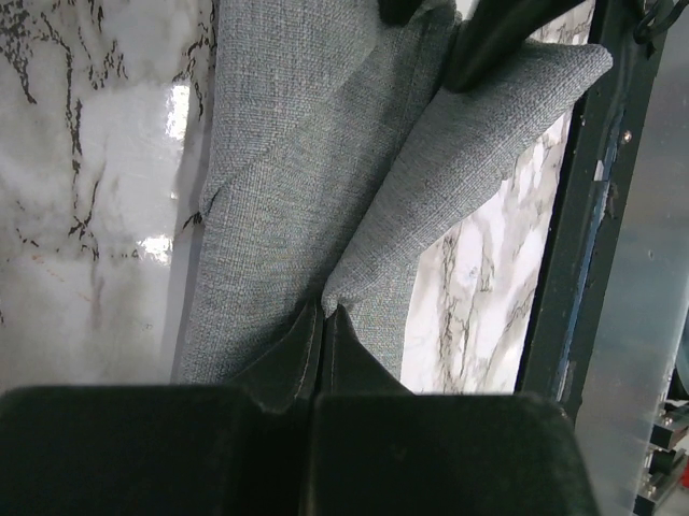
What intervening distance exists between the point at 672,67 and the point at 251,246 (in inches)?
18.78

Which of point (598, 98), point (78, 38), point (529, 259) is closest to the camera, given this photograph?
point (78, 38)

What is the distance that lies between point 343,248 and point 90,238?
0.078m

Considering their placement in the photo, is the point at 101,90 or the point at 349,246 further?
the point at 349,246

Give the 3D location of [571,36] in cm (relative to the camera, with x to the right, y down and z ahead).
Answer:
(14.0, -14.3, 26.2)

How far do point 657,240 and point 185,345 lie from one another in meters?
0.542

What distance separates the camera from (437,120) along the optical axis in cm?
14.1

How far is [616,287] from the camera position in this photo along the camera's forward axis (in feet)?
1.329

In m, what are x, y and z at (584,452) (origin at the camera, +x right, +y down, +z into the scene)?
(0.241, 0.193, 0.425)

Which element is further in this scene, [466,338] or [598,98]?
[598,98]

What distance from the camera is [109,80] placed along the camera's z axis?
0.338 feet

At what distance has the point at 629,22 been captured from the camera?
1.043 feet

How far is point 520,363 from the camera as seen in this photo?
299 mm

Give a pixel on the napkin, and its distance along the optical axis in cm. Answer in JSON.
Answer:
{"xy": [322, 161], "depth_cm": 13.9}

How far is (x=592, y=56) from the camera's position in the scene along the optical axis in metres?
0.117

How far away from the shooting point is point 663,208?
474 mm

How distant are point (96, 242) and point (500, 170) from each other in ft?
0.374

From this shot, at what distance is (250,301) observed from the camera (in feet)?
0.415
